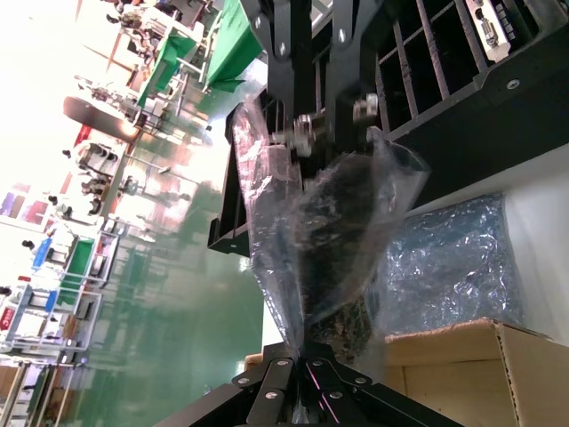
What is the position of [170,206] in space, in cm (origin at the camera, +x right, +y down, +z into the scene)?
(-155.4, -7.0, 484.9)

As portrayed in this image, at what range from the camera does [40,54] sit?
5978 mm

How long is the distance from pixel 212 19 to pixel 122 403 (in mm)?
5933

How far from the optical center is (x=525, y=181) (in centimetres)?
39.4

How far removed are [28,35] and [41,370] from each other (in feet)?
17.991

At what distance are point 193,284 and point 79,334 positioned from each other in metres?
4.070

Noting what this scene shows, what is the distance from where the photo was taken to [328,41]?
605 millimetres

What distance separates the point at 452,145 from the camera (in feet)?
1.242

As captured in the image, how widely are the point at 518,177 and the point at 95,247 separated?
22.507 feet

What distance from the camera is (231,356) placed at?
7.973 feet

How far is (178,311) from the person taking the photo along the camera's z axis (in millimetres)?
3488

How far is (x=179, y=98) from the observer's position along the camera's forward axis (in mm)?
6091

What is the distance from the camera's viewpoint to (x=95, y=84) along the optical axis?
6123mm

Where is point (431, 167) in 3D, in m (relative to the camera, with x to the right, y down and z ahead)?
(0.178, -0.052, 0.413)

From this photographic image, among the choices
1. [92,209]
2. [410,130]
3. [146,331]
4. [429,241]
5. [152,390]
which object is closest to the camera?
[410,130]

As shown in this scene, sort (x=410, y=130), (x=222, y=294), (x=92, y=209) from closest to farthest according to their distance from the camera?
(x=410, y=130), (x=222, y=294), (x=92, y=209)

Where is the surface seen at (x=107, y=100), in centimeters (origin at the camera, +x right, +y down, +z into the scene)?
(-313.6, -200.2, 620.6)

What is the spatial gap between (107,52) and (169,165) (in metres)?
2.891

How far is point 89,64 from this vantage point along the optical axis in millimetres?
6348

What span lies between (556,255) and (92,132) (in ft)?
25.090

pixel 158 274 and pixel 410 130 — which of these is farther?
pixel 158 274

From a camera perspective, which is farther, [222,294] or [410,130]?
[222,294]

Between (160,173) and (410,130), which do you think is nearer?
(410,130)
